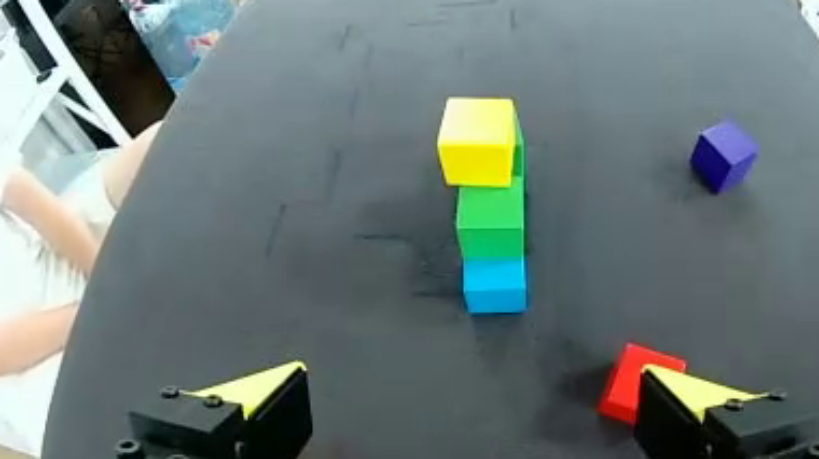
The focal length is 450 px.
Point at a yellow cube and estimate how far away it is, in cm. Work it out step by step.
Location: (477, 141)
Endpoints: (473, 183), (480, 97)
Apparent size = √((480 - 473)² + (183 - 97)²) = 86 px
Physical size ≈ 4.0 cm
Distance from the camera = focal length × physical size / apparent size = 450 × 4.0 / 86 = 20.9 cm
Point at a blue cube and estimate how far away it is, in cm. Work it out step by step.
Location: (496, 283)
Endpoints: (464, 287), (526, 284)
Apparent size = √((526 - 464)² + (287 - 284)²) = 62 px
Physical size ≈ 3.0 cm
Distance from the camera = focal length × physical size / apparent size = 450 × 3.0 / 62 = 21.8 cm
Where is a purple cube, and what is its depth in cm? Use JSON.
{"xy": [725, 151], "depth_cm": 24.7}
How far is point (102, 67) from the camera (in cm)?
119.0
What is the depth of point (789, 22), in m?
0.379
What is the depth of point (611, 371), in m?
0.213
